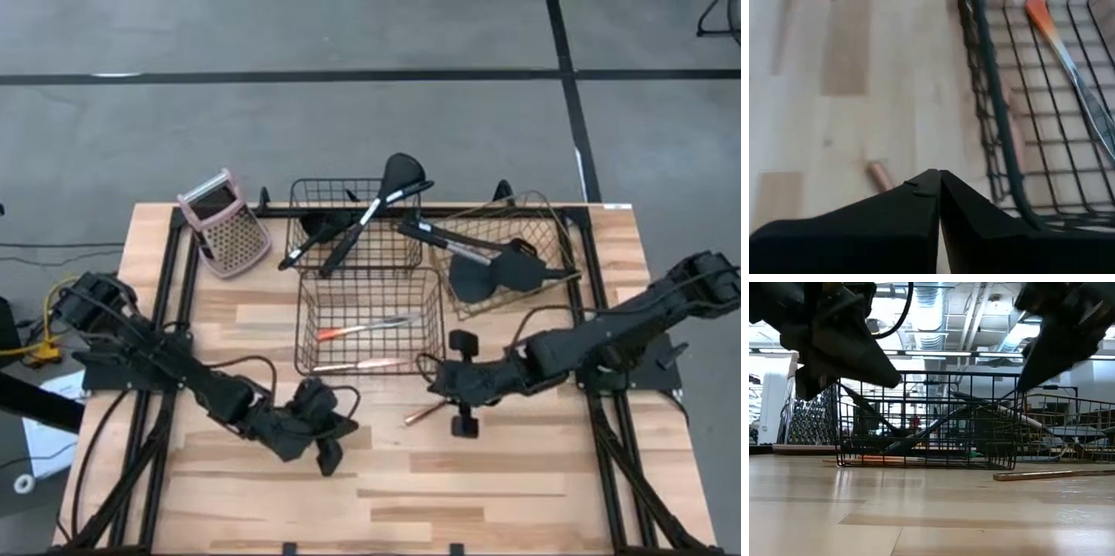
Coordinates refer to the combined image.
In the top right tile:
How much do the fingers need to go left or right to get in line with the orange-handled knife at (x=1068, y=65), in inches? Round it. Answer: My estimate is 6 inches to the right.
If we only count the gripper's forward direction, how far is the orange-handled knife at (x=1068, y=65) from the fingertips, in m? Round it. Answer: Approximately 0.17 meters.
